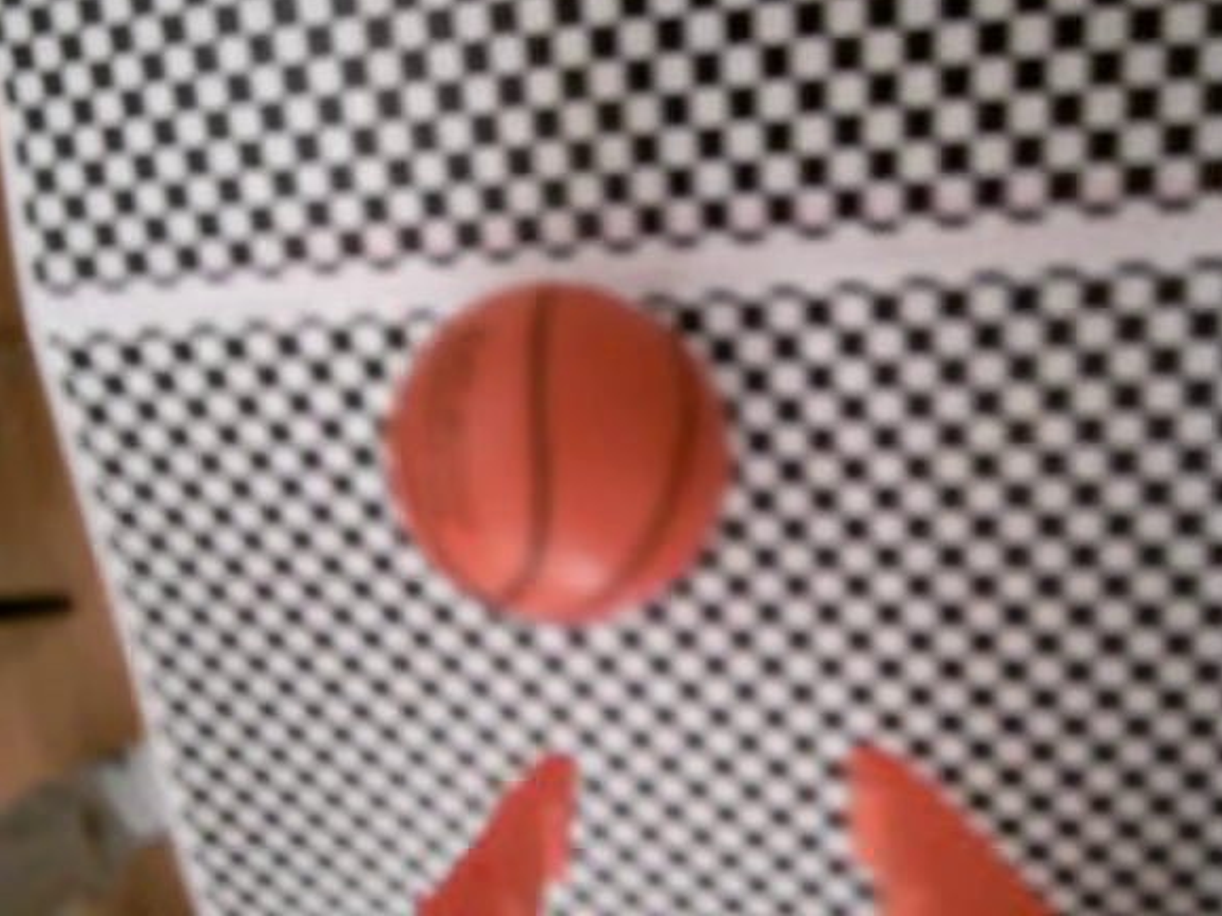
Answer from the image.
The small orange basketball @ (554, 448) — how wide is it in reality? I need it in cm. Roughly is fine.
Approx. 5 cm.
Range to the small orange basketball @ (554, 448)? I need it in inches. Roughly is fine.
Approx. 4 in.
